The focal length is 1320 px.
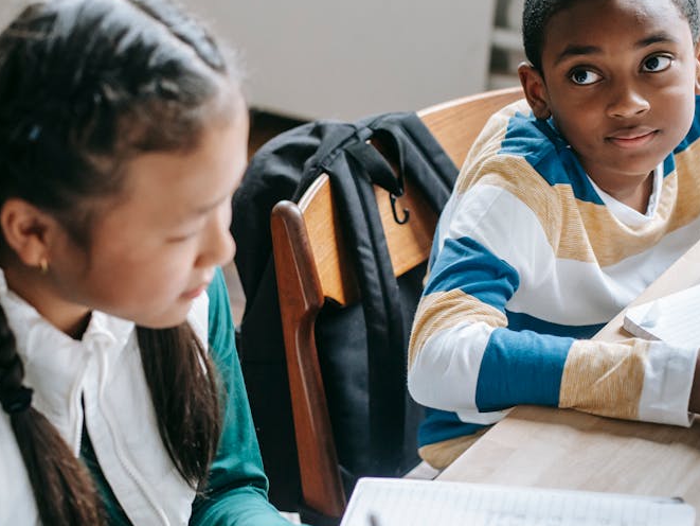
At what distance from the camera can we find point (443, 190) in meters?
1.61

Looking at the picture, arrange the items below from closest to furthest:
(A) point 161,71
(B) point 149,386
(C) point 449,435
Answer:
(A) point 161,71
(B) point 149,386
(C) point 449,435

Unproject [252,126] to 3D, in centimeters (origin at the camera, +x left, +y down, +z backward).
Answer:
(27, -37, -358)

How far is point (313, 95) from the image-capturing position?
137 inches

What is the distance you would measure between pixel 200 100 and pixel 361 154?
0.61 m

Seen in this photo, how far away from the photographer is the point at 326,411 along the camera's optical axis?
1456 millimetres

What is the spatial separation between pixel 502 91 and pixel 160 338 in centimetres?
81

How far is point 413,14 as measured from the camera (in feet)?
10.6

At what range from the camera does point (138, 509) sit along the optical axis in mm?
1120

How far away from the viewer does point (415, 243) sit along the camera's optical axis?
1634 mm

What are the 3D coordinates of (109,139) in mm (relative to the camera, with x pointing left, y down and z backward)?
(168, -86, -913)

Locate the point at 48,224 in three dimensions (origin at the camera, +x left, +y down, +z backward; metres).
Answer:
(0.22, -0.03, -0.95)

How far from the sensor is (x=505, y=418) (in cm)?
117

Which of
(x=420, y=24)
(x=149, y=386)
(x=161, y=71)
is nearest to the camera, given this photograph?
(x=161, y=71)

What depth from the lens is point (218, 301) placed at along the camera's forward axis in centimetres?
122

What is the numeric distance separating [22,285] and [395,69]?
236cm

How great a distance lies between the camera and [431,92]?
328cm

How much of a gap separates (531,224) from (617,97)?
0.54ft

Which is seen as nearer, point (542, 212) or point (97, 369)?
point (97, 369)

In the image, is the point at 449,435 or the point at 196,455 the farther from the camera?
the point at 449,435

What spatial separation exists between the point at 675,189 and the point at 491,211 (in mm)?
316

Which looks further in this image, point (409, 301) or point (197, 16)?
point (409, 301)

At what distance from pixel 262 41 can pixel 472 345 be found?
2384 millimetres
